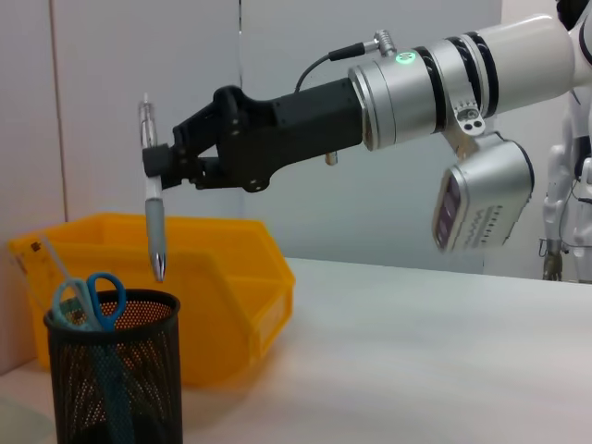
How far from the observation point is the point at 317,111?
1.149ft

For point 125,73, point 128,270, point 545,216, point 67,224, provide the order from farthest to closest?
point 545,216 > point 125,73 > point 67,224 > point 128,270

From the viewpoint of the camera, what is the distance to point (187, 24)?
0.749 meters

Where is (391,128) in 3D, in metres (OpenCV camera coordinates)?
(0.064, -0.061, 0.355)

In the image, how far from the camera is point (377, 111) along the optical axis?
0.349 meters

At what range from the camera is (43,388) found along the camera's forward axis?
1.550 ft

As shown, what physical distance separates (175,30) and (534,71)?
50.1 cm

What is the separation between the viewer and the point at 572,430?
0.406 meters

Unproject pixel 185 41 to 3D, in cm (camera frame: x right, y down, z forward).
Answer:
(-13.7, -24.2, 74.8)

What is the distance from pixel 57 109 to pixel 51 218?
10.5 cm

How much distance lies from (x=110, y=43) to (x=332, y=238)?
1.543 feet

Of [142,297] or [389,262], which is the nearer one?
[142,297]

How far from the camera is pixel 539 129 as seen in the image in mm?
2407

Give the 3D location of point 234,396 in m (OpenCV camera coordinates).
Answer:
(-0.044, 0.139, 0.458)

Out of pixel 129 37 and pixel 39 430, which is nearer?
pixel 39 430

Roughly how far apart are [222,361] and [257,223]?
0.155 meters

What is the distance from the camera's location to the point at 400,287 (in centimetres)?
73.7

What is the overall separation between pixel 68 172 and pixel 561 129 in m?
2.298

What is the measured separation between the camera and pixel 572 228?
2.011 metres

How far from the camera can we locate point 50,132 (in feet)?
1.753

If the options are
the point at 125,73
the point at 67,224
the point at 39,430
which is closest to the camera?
the point at 39,430

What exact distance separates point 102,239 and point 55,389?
27.0cm

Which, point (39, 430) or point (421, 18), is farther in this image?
point (421, 18)
